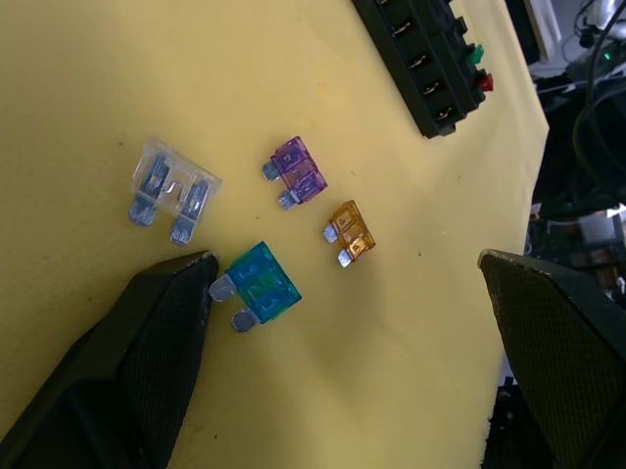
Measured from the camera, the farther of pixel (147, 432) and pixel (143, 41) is pixel (143, 41).
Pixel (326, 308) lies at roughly 12 centimeters from the camera.
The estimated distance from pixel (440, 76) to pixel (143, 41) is 15 centimeters.
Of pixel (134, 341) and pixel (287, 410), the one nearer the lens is pixel (134, 341).
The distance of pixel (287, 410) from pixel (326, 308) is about 3 centimeters.
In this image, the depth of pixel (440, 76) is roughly 19 centimeters.
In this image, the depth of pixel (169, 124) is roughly 10 centimeters.
